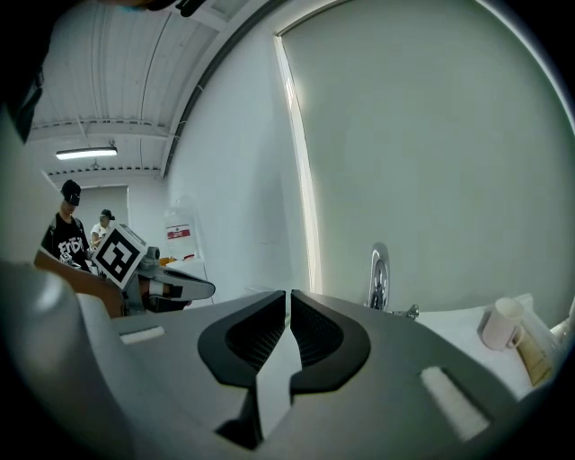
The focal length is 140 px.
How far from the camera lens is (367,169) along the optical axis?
0.389 meters

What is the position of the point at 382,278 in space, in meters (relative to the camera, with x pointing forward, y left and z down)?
(0.138, -0.112, 0.061)

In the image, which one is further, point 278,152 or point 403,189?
point 278,152

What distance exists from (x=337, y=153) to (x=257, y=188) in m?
0.328

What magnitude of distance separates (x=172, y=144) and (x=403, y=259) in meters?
3.072

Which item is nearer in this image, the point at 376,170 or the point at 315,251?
the point at 376,170

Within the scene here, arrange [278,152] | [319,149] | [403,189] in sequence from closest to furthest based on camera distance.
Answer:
[403,189]
[278,152]
[319,149]

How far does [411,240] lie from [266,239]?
19.25 inches

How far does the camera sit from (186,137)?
1.260 m

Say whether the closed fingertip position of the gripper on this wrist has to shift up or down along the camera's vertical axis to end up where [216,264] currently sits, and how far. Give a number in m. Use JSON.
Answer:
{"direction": "down", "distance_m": 0.201}

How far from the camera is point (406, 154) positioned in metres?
0.306

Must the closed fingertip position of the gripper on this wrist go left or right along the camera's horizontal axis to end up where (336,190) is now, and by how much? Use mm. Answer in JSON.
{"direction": "right", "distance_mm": 178}

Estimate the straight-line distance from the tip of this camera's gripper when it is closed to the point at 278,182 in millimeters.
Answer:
390

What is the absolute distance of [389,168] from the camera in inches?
13.62

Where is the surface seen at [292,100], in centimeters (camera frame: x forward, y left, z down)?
(50.2, -1.8, -59.8)

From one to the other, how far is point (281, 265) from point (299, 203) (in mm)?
231

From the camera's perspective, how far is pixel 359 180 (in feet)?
1.336

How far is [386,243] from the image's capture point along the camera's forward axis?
0.374 meters

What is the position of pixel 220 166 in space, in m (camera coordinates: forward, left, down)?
(0.699, 0.392, -0.348)

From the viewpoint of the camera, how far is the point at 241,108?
559mm

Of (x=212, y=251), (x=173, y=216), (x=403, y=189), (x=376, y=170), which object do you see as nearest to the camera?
(x=403, y=189)

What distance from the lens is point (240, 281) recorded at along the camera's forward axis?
0.670 metres

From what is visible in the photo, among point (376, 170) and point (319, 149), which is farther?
point (319, 149)

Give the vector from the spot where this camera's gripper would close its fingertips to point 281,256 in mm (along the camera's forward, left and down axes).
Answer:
(359, 17, 50)

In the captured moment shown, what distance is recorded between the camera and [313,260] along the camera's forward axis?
1.704ft

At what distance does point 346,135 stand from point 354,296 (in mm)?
589

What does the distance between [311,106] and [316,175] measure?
325 mm
